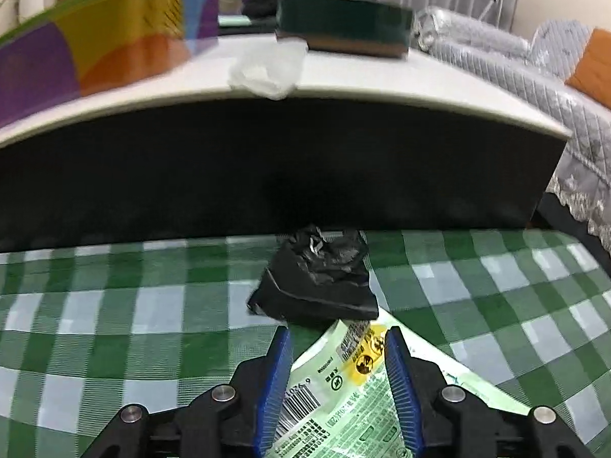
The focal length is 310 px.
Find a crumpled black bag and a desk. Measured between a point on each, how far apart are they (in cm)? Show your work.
Crumpled black bag: at (317, 276), depth ≈ 16.4 cm
Desk: at (85, 332), depth ≈ 13.3 cm
Difference across the image ≈ 13.9 cm
Depth difference = 16.4 - 13.3 = 3.1 cm
Straight-line distance = sqrt(difference across the image^2 + depth difference^2) = sqrt(13.9^2 + 3.1^2) = 14.2 cm
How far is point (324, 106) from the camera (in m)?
0.15
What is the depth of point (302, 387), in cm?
12.6
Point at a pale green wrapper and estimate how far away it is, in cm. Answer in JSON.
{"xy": [355, 428], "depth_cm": 12.2}
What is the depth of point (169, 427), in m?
0.07
